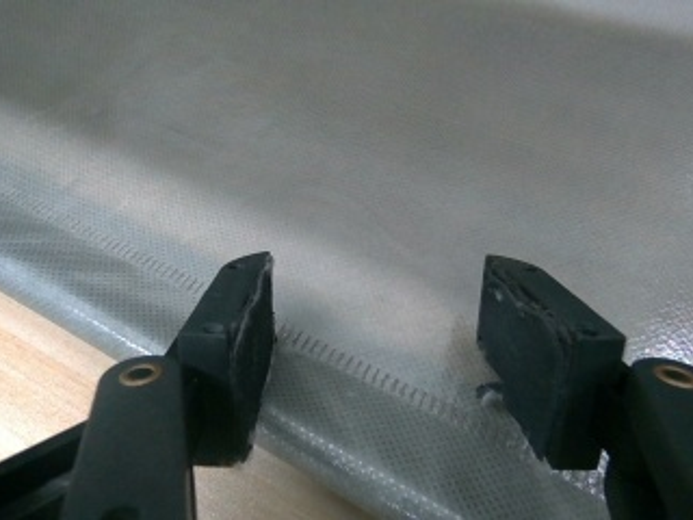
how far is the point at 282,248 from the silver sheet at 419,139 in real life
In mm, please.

About 62 millimetres

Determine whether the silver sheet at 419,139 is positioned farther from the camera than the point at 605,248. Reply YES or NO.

YES

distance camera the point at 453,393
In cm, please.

About 9.2 centimetres

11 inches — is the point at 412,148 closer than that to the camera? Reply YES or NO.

YES

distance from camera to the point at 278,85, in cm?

About 17.2 centimetres

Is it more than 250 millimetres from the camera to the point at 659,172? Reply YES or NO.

NO

